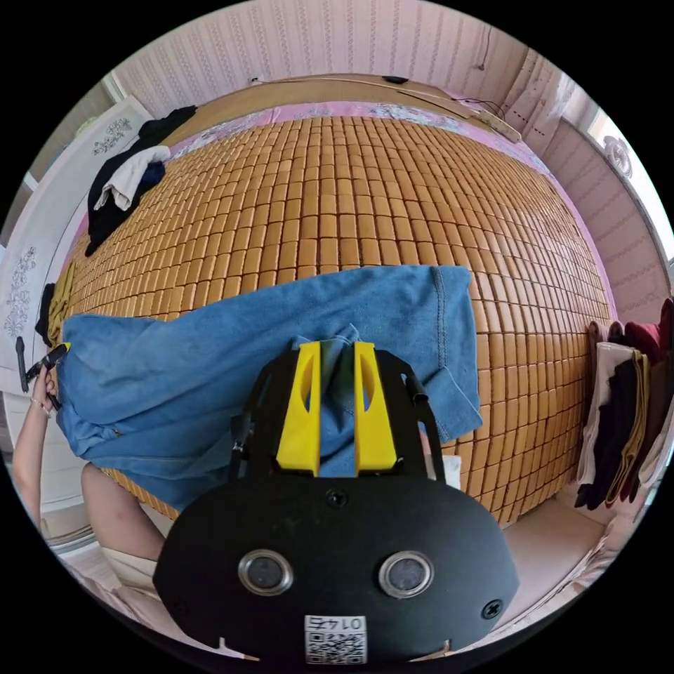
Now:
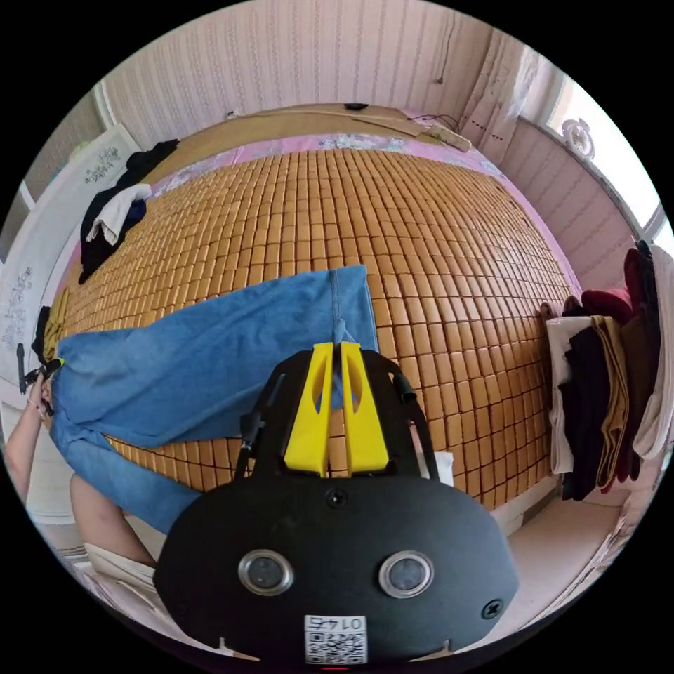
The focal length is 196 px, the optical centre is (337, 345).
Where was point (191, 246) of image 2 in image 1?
[229, 207]
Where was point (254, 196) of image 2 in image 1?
[308, 156]
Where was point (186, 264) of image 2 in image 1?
[224, 229]
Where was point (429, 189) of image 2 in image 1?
[496, 179]
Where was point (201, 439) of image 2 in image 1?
hidden
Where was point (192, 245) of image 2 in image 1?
[230, 207]
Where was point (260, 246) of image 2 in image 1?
[328, 214]
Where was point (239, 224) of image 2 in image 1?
[294, 185]
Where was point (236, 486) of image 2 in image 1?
on the gripper
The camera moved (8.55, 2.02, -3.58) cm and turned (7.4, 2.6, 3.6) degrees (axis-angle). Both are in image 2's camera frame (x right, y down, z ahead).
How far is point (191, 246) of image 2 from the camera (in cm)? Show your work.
Same point in image 1: (229, 207)
Lens distortion: too large to triangulate
Depth by eye ≈ 27.3 cm
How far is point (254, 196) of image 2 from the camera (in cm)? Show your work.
Same point in image 1: (308, 156)
Lens distortion: too large to triangulate
Depth by eye ≈ 29.9 cm
